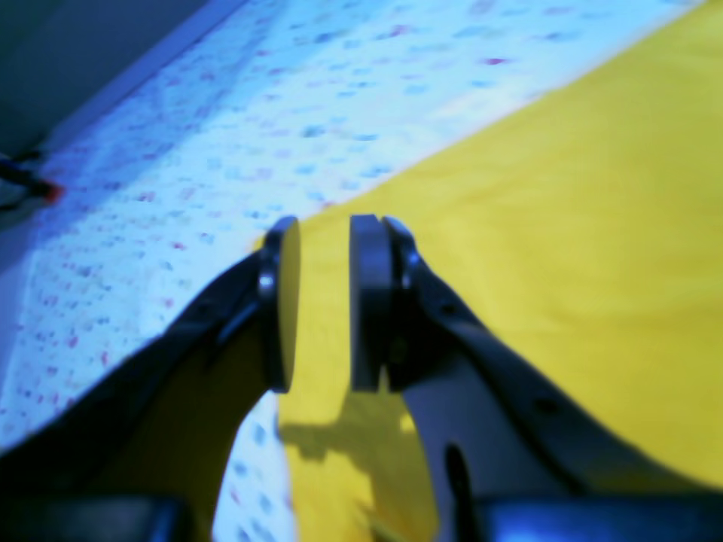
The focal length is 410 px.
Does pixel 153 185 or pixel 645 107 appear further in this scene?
pixel 153 185

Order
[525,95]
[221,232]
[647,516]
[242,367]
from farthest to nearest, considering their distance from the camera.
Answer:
[221,232] > [525,95] > [242,367] > [647,516]

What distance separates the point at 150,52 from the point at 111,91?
8.9 cm

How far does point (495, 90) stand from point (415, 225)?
0.342 ft

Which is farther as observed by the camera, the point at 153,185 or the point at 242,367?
the point at 153,185

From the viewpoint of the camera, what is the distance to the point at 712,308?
0.181m

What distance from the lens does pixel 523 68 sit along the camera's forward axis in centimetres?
27.1

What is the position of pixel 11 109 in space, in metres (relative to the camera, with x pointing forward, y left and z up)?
(0.556, 0.506, 0.234)

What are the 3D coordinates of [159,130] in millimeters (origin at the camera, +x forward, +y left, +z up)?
(480, 245, 170)

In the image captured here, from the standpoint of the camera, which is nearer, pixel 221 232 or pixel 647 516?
pixel 647 516

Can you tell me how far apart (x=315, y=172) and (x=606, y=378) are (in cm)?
23.8

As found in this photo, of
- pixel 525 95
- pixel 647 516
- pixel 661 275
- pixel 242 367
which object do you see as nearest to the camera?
pixel 647 516

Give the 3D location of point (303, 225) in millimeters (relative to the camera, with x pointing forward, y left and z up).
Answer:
(313, 45, 35)

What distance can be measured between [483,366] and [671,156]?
20.7 centimetres

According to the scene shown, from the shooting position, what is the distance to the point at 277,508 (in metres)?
0.238

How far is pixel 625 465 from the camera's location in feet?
0.177

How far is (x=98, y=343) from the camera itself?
0.381 metres

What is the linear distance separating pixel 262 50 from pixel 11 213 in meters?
0.479

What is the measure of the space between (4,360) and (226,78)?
41.6 cm

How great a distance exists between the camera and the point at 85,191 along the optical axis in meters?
0.505

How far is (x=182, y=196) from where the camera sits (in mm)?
405

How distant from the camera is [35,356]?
0.422 meters

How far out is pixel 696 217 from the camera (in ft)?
0.644
